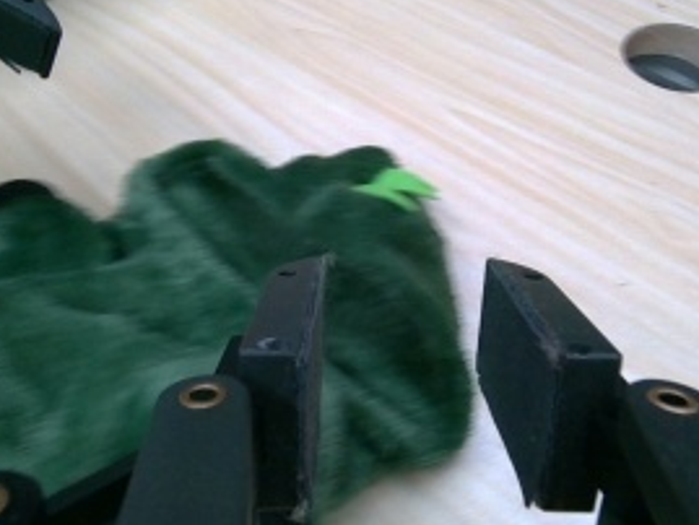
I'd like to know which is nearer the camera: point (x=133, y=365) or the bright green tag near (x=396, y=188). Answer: Point (x=133, y=365)
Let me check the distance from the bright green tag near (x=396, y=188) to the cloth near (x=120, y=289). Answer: 3.6 inches
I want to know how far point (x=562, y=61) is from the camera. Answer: 10.5 inches
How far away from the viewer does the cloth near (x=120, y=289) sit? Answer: 6.7 inches
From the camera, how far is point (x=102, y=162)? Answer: 9.8 inches
